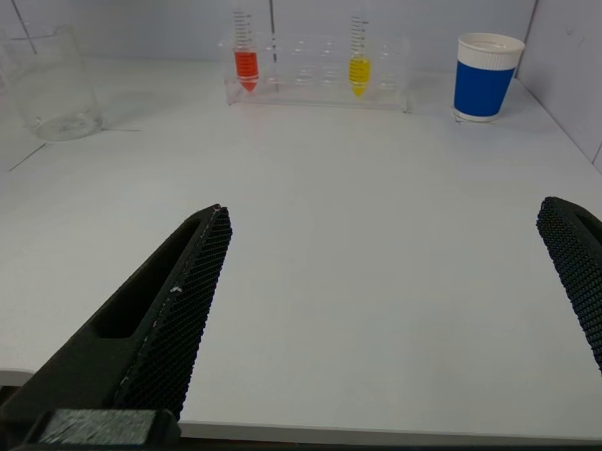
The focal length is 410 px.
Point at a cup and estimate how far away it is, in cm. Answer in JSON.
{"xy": [490, 51], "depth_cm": 45.4}
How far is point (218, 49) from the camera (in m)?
0.66
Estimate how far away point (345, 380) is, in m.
0.23
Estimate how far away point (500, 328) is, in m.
0.26
